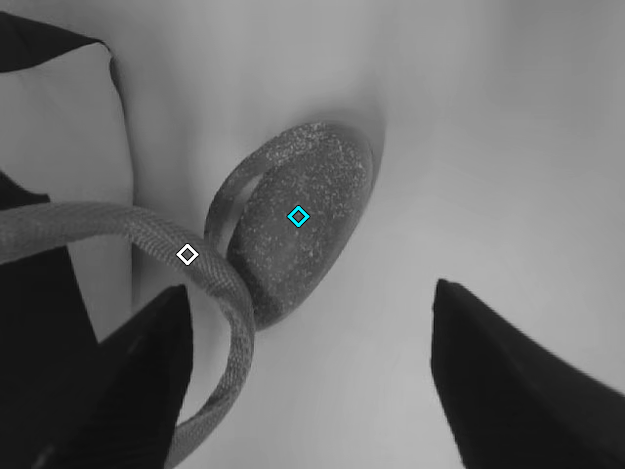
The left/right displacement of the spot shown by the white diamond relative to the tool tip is 0.046 m to the left.
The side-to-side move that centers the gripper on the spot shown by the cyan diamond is 0.004 m to the left.
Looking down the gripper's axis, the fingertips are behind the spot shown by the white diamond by 0.062 m.
